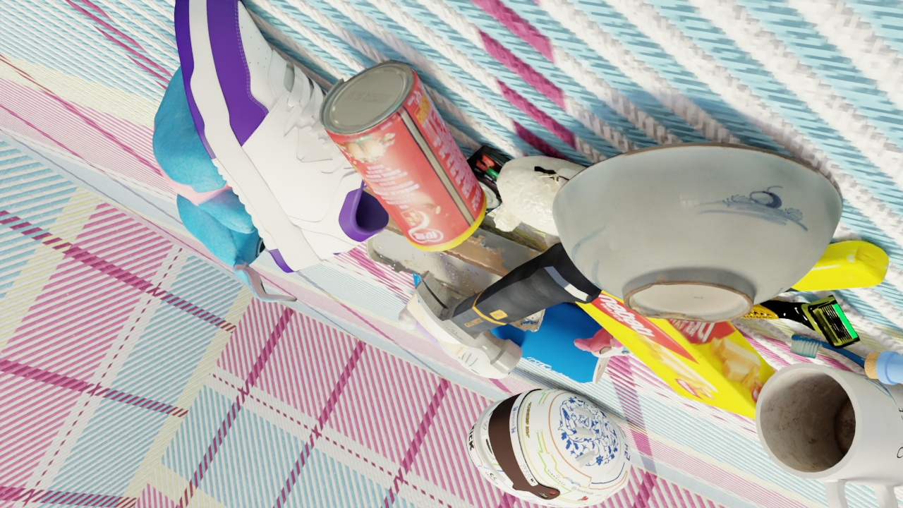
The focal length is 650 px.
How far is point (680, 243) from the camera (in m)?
0.329
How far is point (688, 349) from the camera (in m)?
0.503
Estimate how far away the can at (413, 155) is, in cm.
43.6
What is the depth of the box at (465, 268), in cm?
66.4
